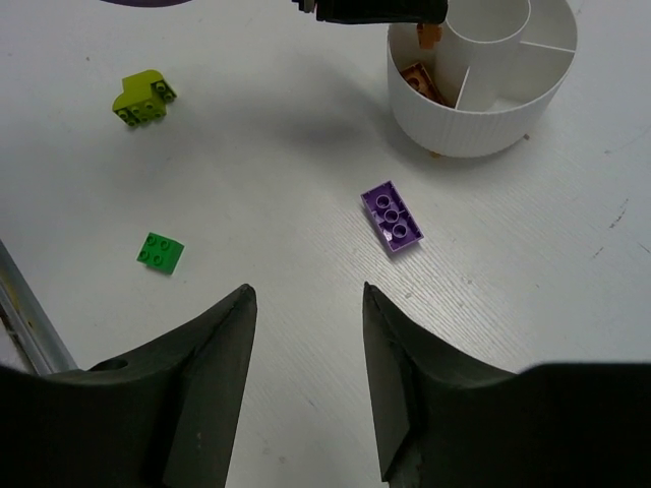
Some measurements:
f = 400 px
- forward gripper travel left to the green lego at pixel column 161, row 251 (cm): 16.6
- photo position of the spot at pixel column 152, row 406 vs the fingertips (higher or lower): lower
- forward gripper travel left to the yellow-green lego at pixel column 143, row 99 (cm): 31.8
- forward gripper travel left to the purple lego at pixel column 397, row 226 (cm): 16.4
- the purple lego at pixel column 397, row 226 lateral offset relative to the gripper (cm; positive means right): +7.0
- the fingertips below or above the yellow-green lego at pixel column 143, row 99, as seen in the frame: below
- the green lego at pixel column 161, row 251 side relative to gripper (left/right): left
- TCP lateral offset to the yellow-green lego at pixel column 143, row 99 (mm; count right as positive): -195
